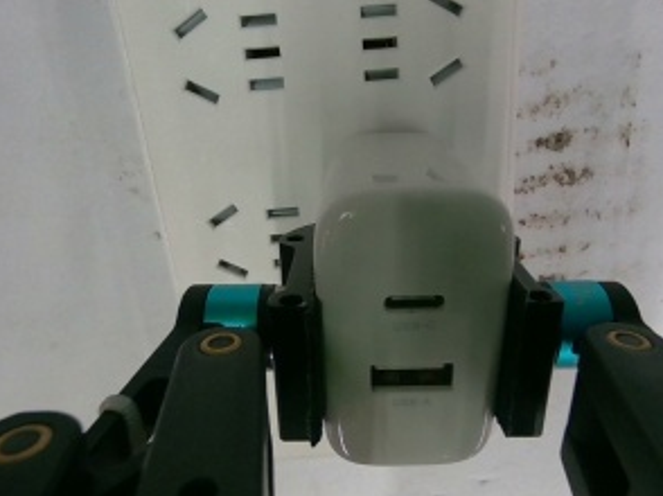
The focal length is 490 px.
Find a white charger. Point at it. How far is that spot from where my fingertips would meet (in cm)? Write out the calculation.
Where the fingertips would meet: pixel (385, 303), depth ≈ 11.2 cm
White charger: pixel (416, 231), depth ≈ 7.7 cm
Ahead = object depth - fingertip depth = 7.7 - 11.2 = -3.5 cm
Right of the fingertips ≈ 0.2 cm
Down from the fingertips ≈ -1.4 cm
Total distance = sqrt(ahead^2 + right^2 + down^2) = sqrt((-3.5)^2 + 0.2^2 + (-1.4)^2) = 3.8 cm
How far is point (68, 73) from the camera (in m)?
0.130
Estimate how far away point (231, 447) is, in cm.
5.5
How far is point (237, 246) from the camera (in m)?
0.119
